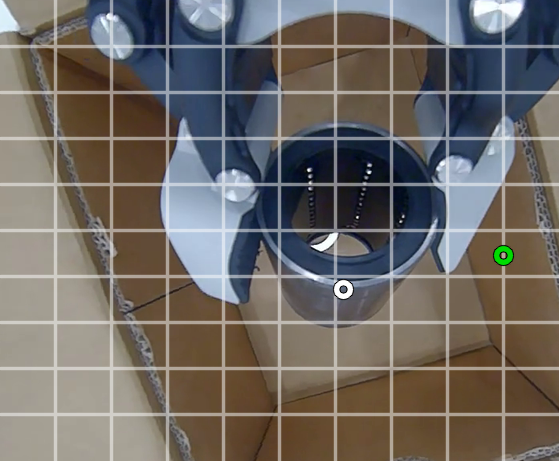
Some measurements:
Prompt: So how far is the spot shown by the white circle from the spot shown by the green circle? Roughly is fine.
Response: 200 mm.

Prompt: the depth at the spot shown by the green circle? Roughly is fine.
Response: 242 mm.

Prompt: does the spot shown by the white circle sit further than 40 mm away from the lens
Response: Yes.

